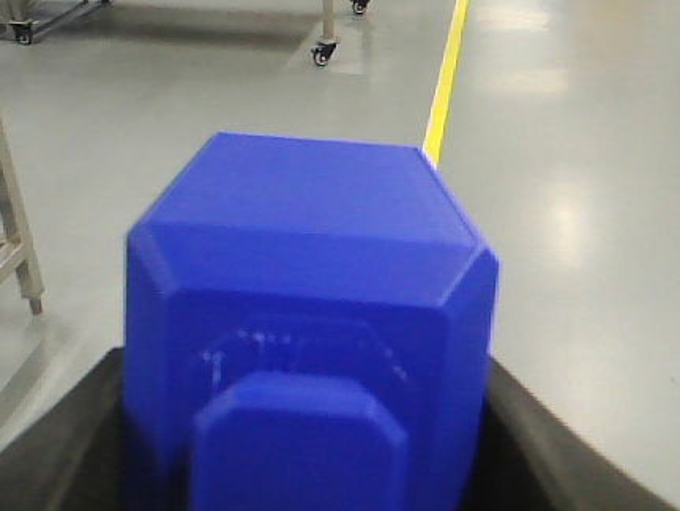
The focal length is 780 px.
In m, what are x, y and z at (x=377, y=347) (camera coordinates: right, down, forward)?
(0.004, 0.011, 0.093)

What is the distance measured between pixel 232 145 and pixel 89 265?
1.93 meters

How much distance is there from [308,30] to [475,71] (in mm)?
865

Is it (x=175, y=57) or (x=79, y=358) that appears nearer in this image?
(x=79, y=358)

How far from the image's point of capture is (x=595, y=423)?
153.6cm

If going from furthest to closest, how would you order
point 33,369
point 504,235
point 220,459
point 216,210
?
point 504,235, point 33,369, point 216,210, point 220,459

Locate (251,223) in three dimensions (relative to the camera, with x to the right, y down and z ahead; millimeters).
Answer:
(-12, -4, 107)

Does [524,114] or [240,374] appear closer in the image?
[240,374]

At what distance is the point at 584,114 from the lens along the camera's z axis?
107.44 inches

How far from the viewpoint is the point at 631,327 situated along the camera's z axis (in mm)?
1773

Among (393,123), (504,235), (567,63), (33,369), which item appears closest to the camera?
(33,369)

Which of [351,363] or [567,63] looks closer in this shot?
[351,363]

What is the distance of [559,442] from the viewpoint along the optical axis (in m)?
0.10

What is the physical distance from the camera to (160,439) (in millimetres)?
98

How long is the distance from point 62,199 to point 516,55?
76.23 inches

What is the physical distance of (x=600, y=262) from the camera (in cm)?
198.3

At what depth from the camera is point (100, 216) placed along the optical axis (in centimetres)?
217.0

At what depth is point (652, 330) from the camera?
176.3 cm

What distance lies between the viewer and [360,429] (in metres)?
0.09

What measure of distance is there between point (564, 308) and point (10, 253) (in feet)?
4.07

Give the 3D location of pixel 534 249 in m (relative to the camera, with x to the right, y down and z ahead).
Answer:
(0.495, -0.016, 2.031)

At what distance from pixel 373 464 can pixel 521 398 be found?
0.03m

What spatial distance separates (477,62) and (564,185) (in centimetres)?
103.1
